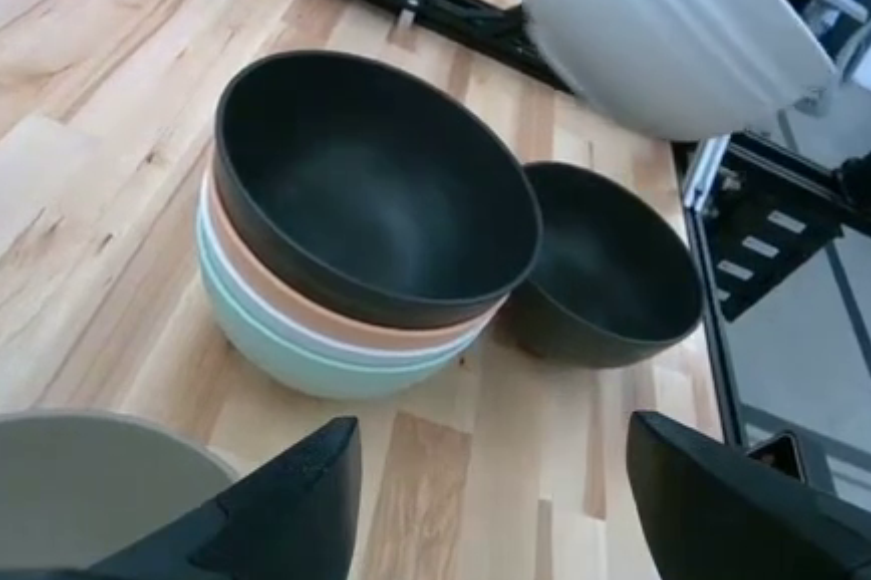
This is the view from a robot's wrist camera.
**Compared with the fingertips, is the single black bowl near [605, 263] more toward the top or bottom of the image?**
top

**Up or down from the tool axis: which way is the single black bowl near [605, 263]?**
down

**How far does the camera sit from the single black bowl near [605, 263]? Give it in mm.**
473

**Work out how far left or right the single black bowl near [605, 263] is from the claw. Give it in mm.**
right: 115

